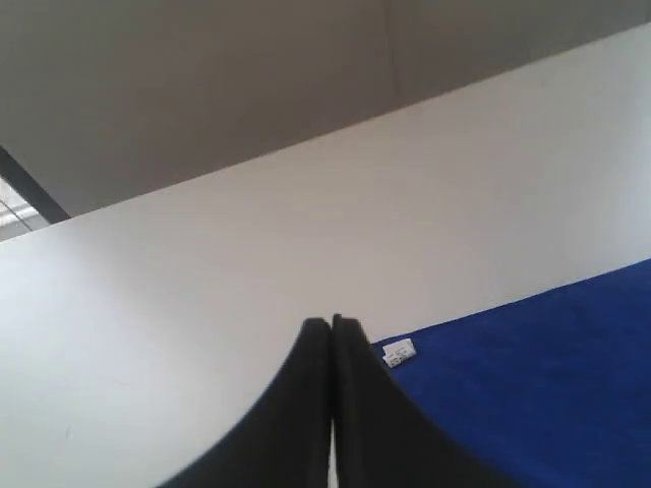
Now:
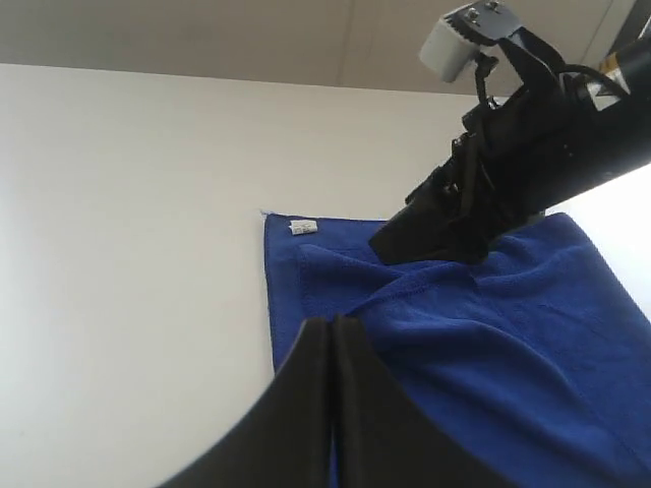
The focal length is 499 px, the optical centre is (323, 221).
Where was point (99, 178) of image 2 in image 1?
[206, 335]
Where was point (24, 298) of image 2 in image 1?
out of view
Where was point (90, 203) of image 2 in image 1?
[207, 373]
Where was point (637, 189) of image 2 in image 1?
out of view
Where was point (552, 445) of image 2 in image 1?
out of view
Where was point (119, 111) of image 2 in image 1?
[199, 236]
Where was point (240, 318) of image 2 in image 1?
out of view
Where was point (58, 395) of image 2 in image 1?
out of view
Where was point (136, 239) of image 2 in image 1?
hidden
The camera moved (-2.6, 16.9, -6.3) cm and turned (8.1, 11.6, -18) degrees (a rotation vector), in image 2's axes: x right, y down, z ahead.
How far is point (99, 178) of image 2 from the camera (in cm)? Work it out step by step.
Same point in image 1: (206, 335)
Lens distortion: small
Without the rotation = (206, 335) rotated by (-8.1, -11.6, 18) degrees = (40, 359)
Parallax in y = 359 - 178 = 181 px
Pixels from centre = 359 - 221 = 138 px
Depth = (focal length * move down - pixels from centre * move ahead) / parallax = (499 * 16.9 - 138 * (-6.3)) / 181 = (8433.1 - (-869.4)) / 181 = 9302.5 / 181 = 51.4 cm
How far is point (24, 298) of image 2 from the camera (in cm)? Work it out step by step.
Same point in image 1: out of view, so can't triangulate
Depth ~ 39.1 cm
